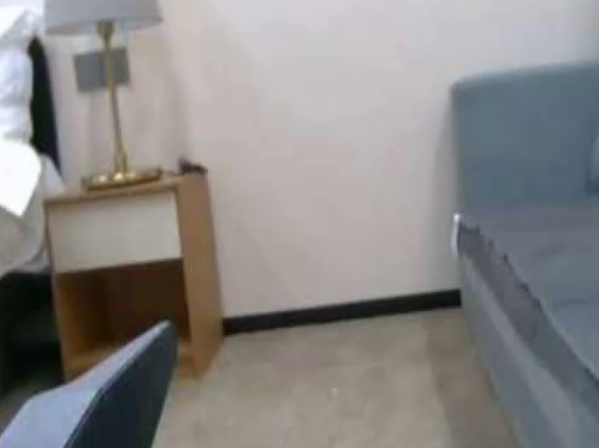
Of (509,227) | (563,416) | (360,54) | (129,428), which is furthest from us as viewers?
(360,54)

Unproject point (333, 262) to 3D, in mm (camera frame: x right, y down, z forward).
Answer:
(120, 98, 1999)

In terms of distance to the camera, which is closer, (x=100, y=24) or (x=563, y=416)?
(x=563, y=416)

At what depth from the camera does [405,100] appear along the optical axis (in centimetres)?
191.5

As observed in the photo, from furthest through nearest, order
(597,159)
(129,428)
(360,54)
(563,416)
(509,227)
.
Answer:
(360,54) > (597,159) > (509,227) > (563,416) > (129,428)

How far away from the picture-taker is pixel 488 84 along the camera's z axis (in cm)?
174.2

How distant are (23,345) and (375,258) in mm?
1136

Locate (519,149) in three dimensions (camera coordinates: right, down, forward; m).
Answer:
(0.658, -0.169, 1.721)

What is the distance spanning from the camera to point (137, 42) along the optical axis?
1994 mm

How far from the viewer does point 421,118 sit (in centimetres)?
191.6

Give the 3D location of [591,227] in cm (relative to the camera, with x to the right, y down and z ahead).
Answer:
(61.5, 0.5, 118.8)

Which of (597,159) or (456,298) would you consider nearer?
(597,159)

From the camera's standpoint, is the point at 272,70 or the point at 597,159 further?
the point at 272,70

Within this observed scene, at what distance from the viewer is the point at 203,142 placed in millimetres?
2005

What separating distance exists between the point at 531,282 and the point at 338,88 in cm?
113.8

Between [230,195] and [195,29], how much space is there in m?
0.41

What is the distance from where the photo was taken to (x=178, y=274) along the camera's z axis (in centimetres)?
199.1

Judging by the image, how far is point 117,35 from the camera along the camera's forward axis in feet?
6.52

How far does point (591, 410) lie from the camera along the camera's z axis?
0.61 meters

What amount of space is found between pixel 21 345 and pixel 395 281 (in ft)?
3.91

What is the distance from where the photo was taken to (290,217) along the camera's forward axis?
2.00 metres

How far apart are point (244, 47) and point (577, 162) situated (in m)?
1.07

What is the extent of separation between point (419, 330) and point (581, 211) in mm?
606
